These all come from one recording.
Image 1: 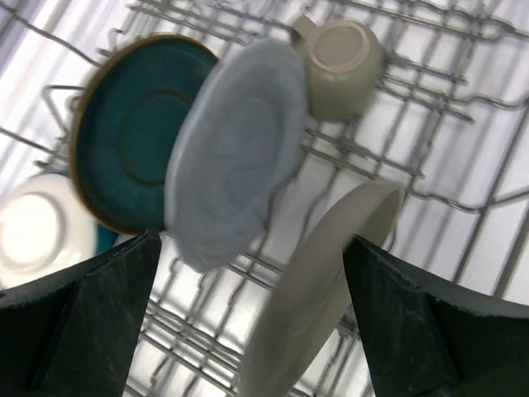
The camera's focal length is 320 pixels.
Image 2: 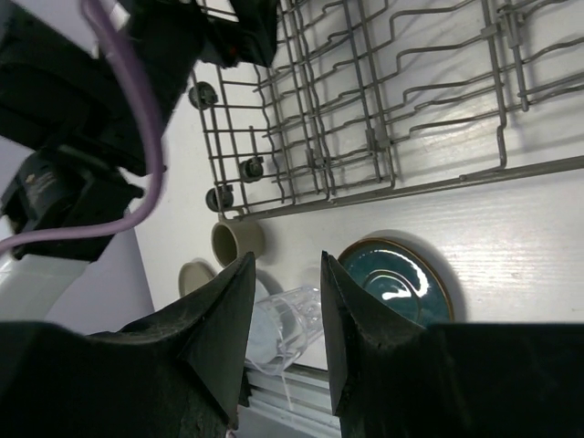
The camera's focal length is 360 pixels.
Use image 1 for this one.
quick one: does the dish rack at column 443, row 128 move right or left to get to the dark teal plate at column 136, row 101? Left
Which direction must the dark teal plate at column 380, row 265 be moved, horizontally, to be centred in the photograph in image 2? Left
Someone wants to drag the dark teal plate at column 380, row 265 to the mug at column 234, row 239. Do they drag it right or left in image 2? Left
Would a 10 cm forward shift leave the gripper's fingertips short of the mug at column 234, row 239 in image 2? Yes
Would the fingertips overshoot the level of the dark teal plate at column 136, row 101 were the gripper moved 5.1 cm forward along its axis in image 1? No
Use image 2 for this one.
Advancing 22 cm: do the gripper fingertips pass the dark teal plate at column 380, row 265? Yes
